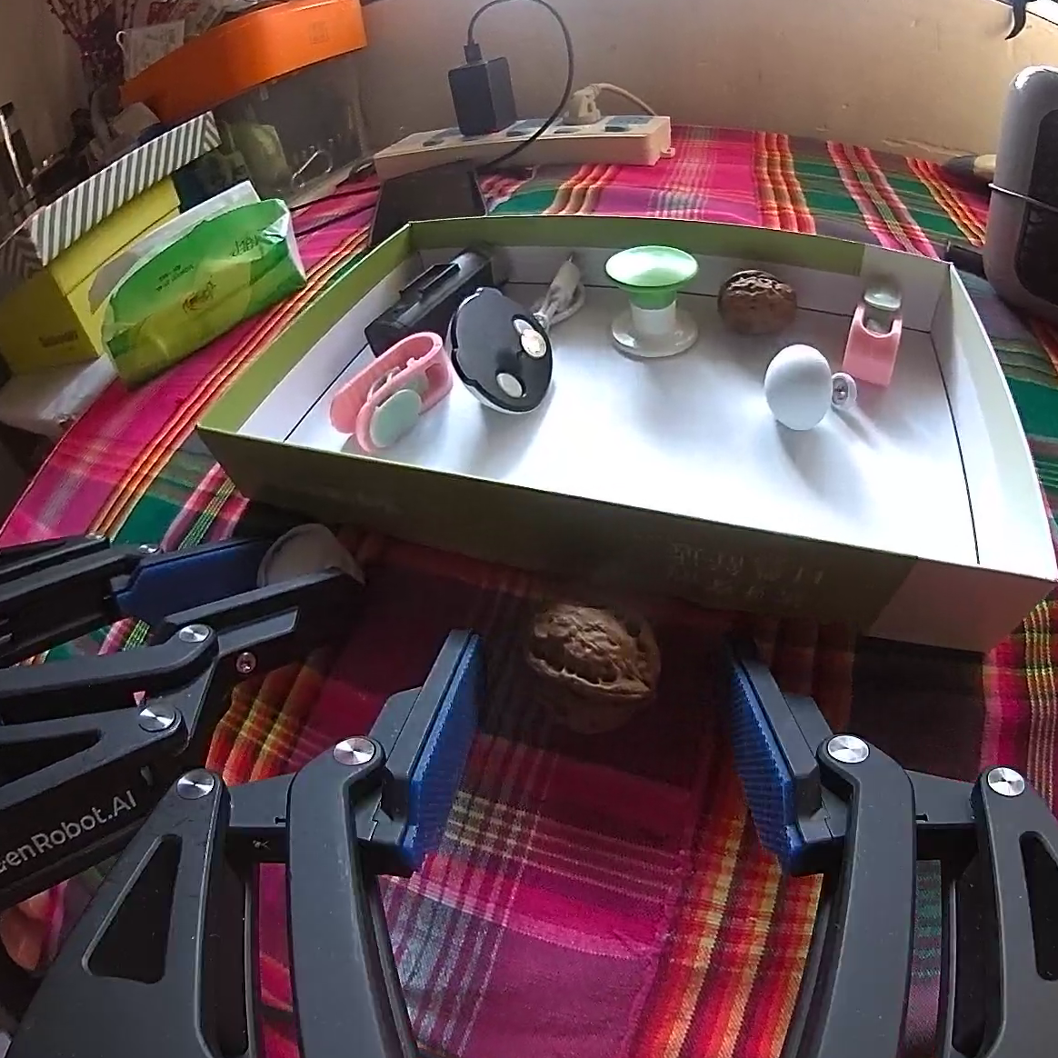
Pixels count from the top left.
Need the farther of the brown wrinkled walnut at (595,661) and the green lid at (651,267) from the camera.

the green lid

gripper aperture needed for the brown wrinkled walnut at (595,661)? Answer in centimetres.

2.6 cm

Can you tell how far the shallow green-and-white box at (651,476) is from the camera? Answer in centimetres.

16.2 cm

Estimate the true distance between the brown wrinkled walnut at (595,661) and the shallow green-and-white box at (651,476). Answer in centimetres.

7.2 cm

